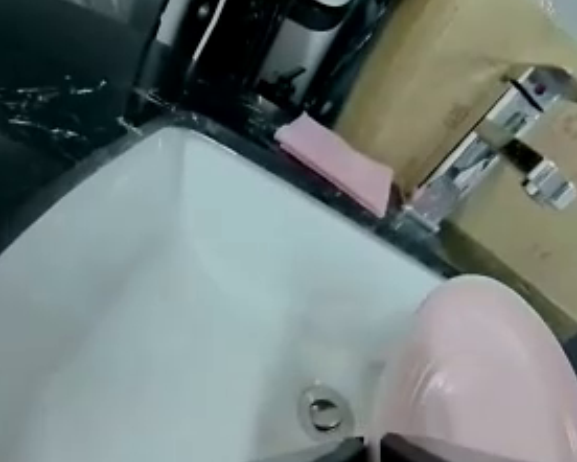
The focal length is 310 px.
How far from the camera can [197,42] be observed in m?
0.465

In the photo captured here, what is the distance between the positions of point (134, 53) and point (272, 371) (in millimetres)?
304

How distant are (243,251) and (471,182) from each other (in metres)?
0.214

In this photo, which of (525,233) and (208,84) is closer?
(208,84)

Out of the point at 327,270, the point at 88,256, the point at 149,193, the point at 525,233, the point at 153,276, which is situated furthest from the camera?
the point at 525,233

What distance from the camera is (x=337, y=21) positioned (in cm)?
108.4

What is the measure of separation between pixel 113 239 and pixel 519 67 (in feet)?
1.138

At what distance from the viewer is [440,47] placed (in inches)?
9.99

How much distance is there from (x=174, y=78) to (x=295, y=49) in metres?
0.948

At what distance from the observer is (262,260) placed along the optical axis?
27.8 centimetres

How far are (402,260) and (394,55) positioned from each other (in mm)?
213

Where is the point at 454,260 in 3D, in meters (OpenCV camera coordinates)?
(0.158, 0.026, 0.274)

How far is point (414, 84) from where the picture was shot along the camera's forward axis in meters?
0.284

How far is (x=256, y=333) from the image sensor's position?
0.933 feet

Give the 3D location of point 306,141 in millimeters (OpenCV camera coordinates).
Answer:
(13, -76, 268)

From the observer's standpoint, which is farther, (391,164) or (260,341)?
(391,164)

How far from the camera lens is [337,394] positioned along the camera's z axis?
287mm

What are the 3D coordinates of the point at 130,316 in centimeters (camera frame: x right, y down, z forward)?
(-12.0, 6.0, 22.9)

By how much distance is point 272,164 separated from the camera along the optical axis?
0.787 ft

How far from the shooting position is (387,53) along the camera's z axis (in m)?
0.311

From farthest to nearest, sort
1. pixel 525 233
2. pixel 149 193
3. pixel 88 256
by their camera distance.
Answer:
1. pixel 525 233
2. pixel 149 193
3. pixel 88 256

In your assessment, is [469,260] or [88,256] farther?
[469,260]

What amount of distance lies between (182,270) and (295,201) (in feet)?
0.364
